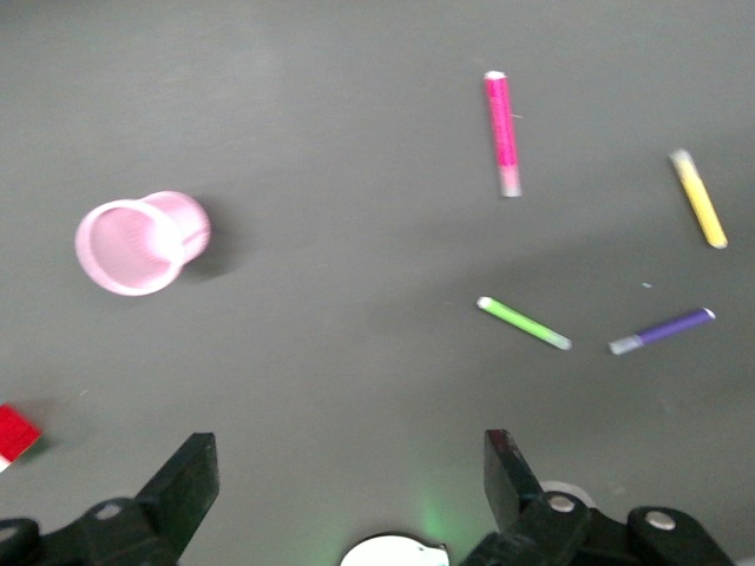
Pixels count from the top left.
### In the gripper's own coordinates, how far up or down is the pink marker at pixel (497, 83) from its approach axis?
Up by 251 mm

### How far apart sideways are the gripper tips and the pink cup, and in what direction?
Left by 265 mm

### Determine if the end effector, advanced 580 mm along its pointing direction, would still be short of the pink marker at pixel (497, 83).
Nope

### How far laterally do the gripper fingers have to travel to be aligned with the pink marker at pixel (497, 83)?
Right by 133 mm

